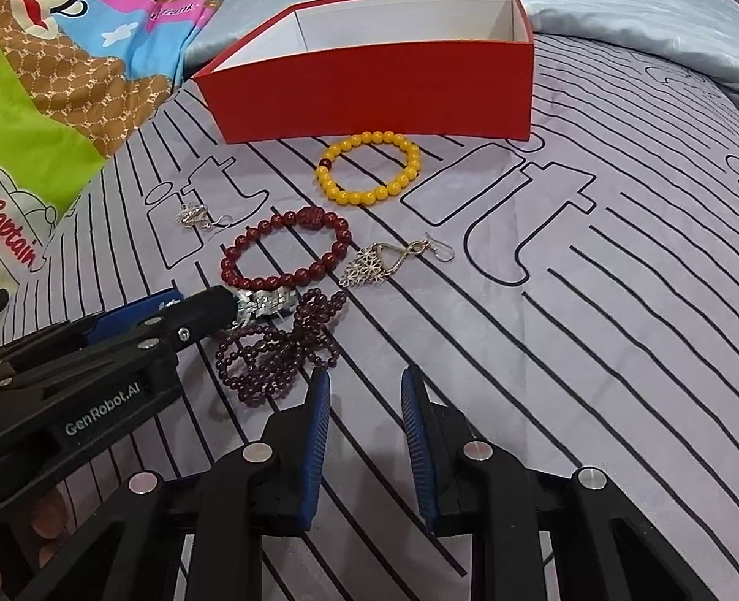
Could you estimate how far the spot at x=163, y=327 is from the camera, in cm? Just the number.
12.4
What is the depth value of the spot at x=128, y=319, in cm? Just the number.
15.6
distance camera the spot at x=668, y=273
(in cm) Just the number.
14.2
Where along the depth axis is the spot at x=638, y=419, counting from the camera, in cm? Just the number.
11.6
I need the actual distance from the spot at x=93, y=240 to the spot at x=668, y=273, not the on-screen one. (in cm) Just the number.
38.8
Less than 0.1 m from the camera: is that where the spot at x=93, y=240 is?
No.
